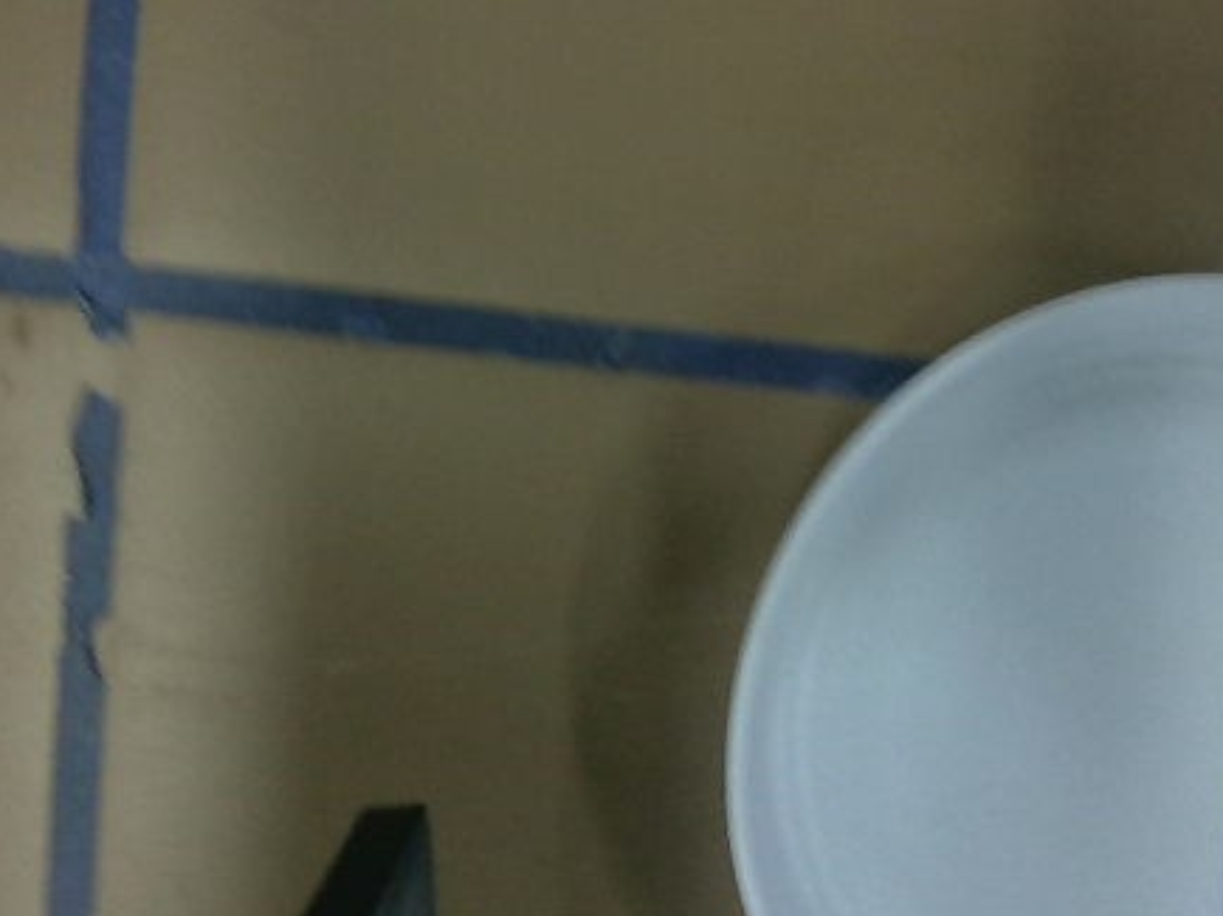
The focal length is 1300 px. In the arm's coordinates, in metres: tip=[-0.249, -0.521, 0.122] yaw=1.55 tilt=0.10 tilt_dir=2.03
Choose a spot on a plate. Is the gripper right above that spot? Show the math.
Plate: pixel (1190, 542)
Going straight down, the gripper lands at: (724, 591)
Offset right in the image: about 0.105 m
Offset up in the image: about 0.009 m
Image right, in the arm's axes = (cos(yaw), sin(yaw)) = (cos(1.55), sin(1.55)) = (0.021, 1.000)
Image up, in the arm's axes = (-sin(yaw), cos(yaw)) = (-1.000, 0.021)
Move = offset right * image right + offset up * image up = 0.105 * (0.021, 1.000) + 0.009 * (-1.000, 0.021) = (-0.007, 0.105) m
Target = tip + move = (-0.249, -0.521) + (-0.007, 0.105) = (-0.256, -0.416) m
Distance to move = sqrt((-0.007)^2 + 0.105^2) = 0.105 m
Lined up (within 0.02 m)? 0.105 >= 0.02, so no
